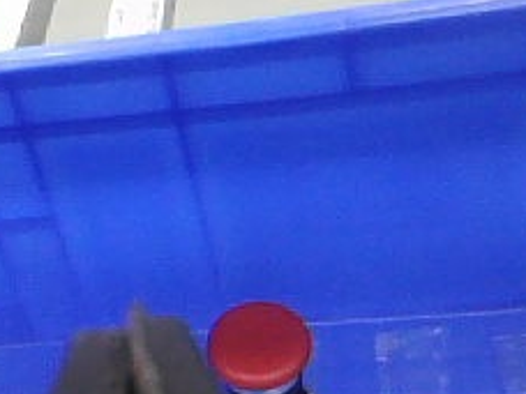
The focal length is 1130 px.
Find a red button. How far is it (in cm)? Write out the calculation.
Pixel: (261, 344)
Edges: (260, 302), (260, 390)
Apparent size = 390 - 302 = 88 px
Actual size ≈ 3.5 cm
Depth = focal length · actual size / apparent size = 1130 · 3.5 / 88 = 44.9 cm
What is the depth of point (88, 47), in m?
0.450
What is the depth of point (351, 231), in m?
0.481
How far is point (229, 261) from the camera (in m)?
0.500
